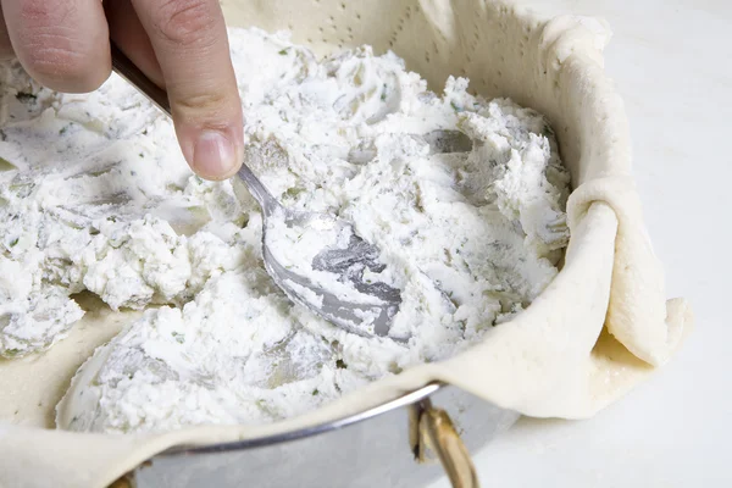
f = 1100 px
Give me the depth of the metal spoon. Give it in cm. No need to be exact. Use a full sentence.
Answer:
Looking through the camera, the metal spoon is about 33 centimetres away.
